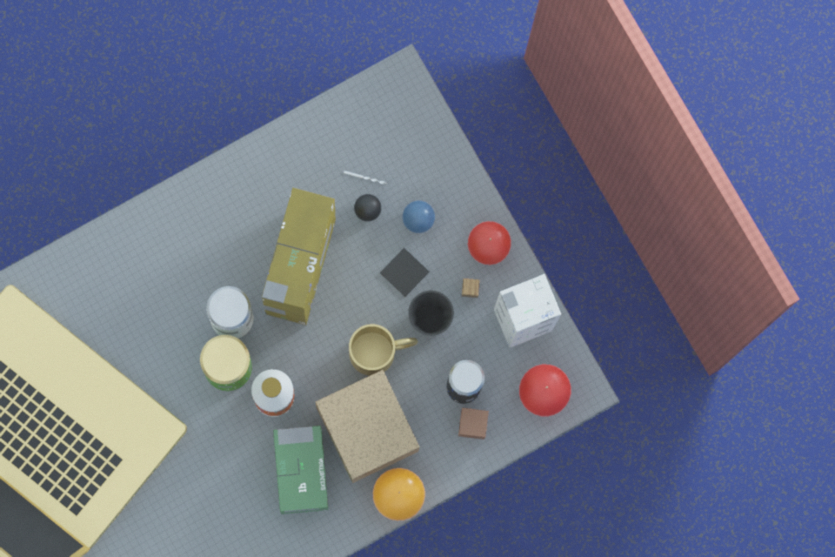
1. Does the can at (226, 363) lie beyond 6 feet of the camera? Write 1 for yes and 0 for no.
1
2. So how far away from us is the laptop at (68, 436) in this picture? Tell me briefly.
Looks like 14.1 feet.
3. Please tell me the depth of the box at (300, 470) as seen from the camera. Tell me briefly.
13.9 feet from the camera.
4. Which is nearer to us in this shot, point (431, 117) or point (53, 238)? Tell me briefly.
I'd say point (431, 117).
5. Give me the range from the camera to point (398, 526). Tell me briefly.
Maybe 14.1 feet.
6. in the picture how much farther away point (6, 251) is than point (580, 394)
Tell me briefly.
Point (6, 251) sits 2.3 feet further back.
